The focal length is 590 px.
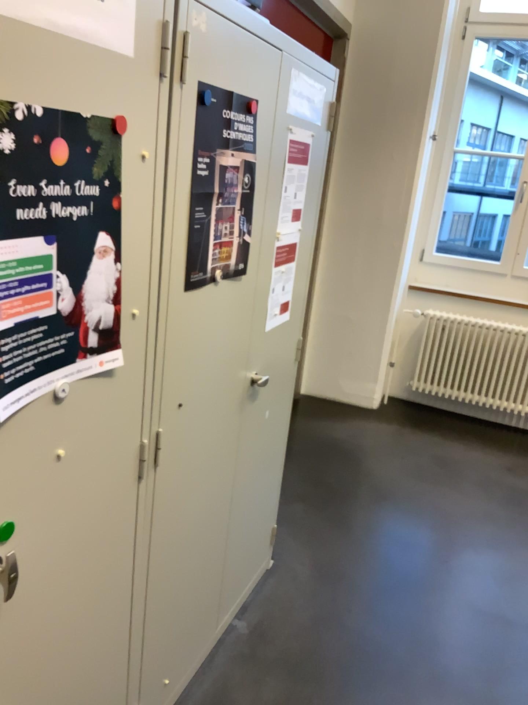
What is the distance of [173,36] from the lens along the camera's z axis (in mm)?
1049

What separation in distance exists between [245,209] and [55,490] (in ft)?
2.75

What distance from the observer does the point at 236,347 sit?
1675mm

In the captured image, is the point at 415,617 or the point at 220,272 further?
the point at 415,617

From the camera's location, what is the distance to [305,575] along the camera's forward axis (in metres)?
2.41

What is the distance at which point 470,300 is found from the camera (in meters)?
4.27

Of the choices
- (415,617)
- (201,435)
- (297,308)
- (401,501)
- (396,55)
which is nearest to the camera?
(201,435)

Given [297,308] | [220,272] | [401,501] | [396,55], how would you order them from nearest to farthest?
[220,272] → [297,308] → [401,501] → [396,55]

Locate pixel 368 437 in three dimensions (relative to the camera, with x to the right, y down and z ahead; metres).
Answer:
(0.68, 0.60, 3.79)

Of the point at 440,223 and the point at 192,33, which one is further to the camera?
the point at 440,223

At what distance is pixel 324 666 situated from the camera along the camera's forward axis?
198 centimetres

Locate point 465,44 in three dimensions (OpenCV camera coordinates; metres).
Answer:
(1.36, -2.02, 3.98)

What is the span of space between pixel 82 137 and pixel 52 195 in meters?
0.11

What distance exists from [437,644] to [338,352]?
7.67 ft

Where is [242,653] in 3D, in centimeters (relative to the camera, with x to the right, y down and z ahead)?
(-7, 104, 200)

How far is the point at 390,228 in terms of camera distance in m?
3.89

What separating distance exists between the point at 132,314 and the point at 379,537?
2026 millimetres

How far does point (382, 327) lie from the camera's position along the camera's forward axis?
4078mm

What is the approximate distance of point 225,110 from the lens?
129 cm

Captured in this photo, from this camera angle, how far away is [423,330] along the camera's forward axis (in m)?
4.22

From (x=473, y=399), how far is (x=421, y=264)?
1037 millimetres

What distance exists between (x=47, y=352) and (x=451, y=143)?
12.8 feet

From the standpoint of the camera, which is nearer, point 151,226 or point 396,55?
point 151,226
